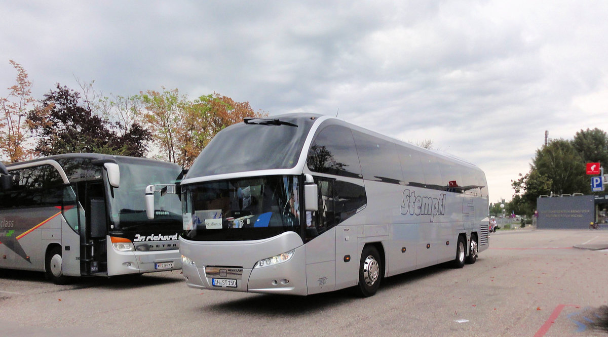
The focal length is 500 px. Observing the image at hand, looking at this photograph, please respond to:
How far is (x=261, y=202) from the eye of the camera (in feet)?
25.3

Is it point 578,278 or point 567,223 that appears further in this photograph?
point 567,223

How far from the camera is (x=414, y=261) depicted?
11664mm

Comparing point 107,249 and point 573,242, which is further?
point 573,242

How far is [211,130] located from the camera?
3152 centimetres

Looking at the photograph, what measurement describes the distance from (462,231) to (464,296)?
6.34 metres

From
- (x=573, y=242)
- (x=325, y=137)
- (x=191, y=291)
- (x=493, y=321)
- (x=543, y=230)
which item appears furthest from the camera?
(x=543, y=230)

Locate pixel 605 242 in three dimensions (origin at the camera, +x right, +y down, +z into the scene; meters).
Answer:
(17.21, 4.23, 28.75)

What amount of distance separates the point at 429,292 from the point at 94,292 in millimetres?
7425

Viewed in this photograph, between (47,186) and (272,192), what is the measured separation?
26.7 ft

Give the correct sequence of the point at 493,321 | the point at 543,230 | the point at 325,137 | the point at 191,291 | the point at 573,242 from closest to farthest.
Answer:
the point at 493,321
the point at 325,137
the point at 191,291
the point at 573,242
the point at 543,230

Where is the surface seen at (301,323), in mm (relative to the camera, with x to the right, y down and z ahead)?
(-41, 2253, 7336)

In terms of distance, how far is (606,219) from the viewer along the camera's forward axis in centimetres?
6288

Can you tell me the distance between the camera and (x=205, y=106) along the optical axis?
104 ft

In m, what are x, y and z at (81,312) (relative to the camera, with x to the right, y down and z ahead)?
(-3.83, 2.48, 8.69)

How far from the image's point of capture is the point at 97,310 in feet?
29.1

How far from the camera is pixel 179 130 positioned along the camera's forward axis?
30906 millimetres

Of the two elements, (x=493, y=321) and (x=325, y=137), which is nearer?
(x=493, y=321)

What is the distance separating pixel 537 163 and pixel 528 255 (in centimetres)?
6332

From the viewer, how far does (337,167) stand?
8891mm

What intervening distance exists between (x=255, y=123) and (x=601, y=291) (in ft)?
24.8

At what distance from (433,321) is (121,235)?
7534mm

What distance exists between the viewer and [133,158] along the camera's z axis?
12.6 meters
